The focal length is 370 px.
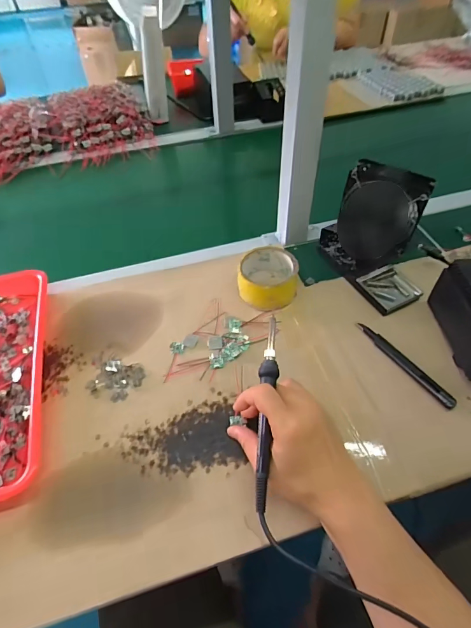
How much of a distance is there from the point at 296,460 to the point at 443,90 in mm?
1153

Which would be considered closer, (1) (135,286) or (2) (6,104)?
(1) (135,286)

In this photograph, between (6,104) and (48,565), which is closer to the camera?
(48,565)

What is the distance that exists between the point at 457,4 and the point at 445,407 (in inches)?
61.02

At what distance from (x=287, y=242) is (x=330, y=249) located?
0.073 m

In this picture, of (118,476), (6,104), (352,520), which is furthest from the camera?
(6,104)

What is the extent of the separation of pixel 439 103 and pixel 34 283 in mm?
1092

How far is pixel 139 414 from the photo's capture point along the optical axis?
1.452 ft

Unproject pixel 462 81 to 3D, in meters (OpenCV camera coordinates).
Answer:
(0.648, -0.662, 1.049)

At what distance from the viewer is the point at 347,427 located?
0.426m

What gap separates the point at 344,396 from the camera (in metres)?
0.447

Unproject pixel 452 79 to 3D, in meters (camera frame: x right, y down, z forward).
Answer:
(0.628, -0.679, 1.065)

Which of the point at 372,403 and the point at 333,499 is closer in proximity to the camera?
the point at 333,499

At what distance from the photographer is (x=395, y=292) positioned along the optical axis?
544 millimetres

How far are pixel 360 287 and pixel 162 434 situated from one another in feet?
1.141

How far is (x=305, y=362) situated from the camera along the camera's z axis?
486 mm

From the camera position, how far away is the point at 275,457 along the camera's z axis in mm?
348

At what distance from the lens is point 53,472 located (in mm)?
400

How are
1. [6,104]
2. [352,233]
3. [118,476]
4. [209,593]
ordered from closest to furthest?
[118,476]
[209,593]
[352,233]
[6,104]

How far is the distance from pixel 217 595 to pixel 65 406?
0.318 m

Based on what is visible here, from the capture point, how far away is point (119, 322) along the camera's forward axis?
53.6 centimetres

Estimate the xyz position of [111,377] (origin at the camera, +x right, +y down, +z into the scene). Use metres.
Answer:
(-0.161, 0.082, 0.475)

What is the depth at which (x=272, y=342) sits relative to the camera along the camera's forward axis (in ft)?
1.367
